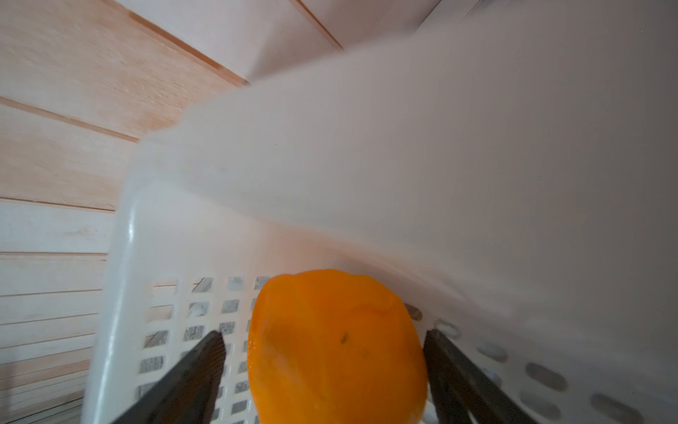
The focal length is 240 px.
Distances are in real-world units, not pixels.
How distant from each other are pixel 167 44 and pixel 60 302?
1.086ft

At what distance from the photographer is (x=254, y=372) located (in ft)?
0.285

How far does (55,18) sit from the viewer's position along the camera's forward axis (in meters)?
0.099

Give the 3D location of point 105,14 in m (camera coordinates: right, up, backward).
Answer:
(-0.096, 0.079, -0.103)

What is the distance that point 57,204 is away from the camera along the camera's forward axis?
0.174 m

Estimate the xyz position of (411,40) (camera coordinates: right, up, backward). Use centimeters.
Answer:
(5.1, 9.3, -14.0)

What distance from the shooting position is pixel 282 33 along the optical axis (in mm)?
130

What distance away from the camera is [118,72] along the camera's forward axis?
121 mm

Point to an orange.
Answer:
(337, 349)

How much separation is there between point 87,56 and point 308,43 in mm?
109

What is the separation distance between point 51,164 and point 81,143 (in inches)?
1.05

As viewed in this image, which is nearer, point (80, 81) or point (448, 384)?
point (448, 384)

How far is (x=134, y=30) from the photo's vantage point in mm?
110

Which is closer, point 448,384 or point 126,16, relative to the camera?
point 448,384

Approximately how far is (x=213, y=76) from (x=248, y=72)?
0.065 ft

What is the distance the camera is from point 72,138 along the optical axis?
140 mm

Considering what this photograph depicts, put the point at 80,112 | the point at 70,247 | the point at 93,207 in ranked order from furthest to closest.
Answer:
the point at 70,247, the point at 93,207, the point at 80,112

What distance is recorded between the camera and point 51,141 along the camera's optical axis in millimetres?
138
